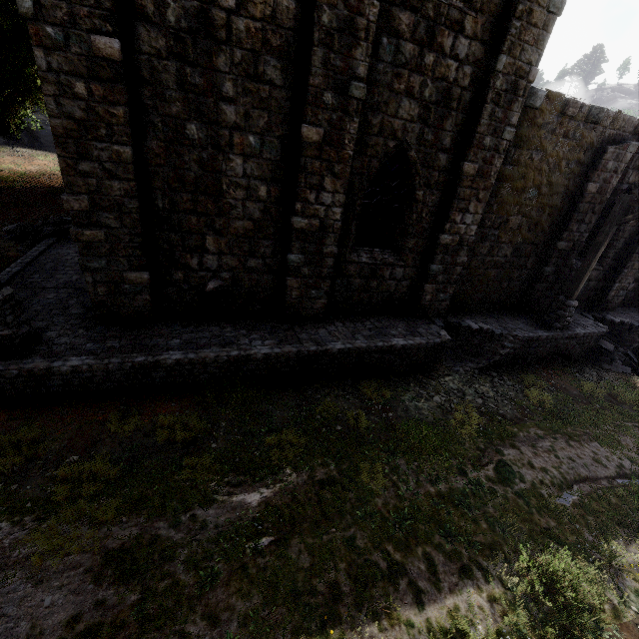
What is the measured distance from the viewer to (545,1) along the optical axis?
24.3 feet

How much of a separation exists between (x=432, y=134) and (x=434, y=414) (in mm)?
7406

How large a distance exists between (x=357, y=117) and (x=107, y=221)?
19.7 ft

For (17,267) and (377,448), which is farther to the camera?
(17,267)

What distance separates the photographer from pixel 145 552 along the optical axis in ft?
15.2

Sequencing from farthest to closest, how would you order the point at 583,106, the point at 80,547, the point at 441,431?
the point at 583,106 → the point at 441,431 → the point at 80,547

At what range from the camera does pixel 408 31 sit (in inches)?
278

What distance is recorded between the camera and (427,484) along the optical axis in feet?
21.5

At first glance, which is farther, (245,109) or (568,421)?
(568,421)

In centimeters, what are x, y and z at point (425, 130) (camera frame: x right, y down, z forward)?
(275, -489, 826)

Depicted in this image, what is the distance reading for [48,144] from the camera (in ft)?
84.4

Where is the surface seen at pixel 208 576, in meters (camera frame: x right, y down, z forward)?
(-1.58, 3.65, 4.54)

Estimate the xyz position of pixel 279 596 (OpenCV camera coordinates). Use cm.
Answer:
(-56, 381, 440)

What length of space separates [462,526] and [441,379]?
472 cm

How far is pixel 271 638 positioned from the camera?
4094 mm

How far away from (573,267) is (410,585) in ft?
44.5

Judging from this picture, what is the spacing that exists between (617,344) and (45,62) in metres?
20.0

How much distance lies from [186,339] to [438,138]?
8431 millimetres

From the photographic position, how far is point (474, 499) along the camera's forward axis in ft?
21.2

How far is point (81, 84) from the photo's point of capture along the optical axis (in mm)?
5707

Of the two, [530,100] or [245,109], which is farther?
[530,100]

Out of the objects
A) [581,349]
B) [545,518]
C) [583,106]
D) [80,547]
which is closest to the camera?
[80,547]

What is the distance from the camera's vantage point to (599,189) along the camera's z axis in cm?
1087
